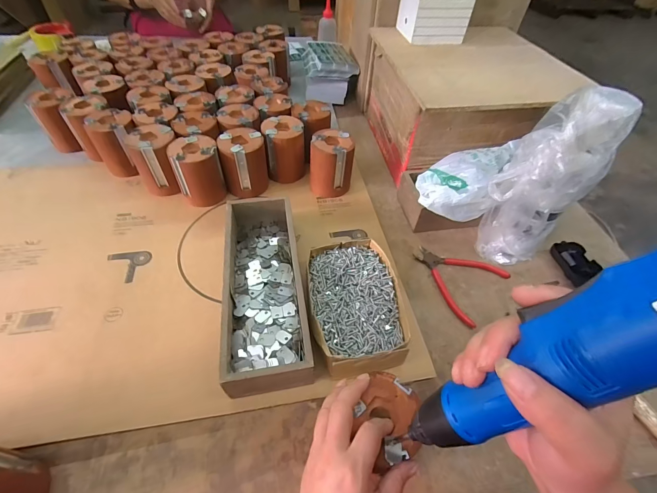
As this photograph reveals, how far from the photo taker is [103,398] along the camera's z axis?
0.372m

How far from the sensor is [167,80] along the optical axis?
68.1 centimetres

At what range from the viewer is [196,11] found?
37.70 inches

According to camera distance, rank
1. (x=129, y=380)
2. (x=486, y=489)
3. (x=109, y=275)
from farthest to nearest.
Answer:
(x=109, y=275) → (x=129, y=380) → (x=486, y=489)

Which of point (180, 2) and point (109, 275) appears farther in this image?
point (180, 2)

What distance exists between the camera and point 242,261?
1.584 ft

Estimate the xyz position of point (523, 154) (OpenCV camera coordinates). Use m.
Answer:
(0.267, -0.125, 0.437)

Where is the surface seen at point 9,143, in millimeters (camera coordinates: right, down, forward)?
(-667, -215, 666)

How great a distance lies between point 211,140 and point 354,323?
0.393 m

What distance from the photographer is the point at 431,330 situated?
45.4 cm

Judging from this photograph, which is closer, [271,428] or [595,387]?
[595,387]

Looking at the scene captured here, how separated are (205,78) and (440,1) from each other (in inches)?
19.24

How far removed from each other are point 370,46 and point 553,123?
1.491 ft

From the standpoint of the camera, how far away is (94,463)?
1.125ft

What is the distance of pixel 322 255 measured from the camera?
468mm

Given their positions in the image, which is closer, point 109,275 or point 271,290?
point 271,290

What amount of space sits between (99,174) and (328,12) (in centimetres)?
83.2

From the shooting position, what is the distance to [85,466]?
0.341m

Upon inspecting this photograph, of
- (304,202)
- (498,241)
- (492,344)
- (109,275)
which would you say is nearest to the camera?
(492,344)

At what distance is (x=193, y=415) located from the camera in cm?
37.6

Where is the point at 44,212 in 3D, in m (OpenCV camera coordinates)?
(-0.496, -0.060, 0.558)

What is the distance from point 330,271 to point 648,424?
42.1 centimetres

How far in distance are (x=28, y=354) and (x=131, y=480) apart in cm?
20.9
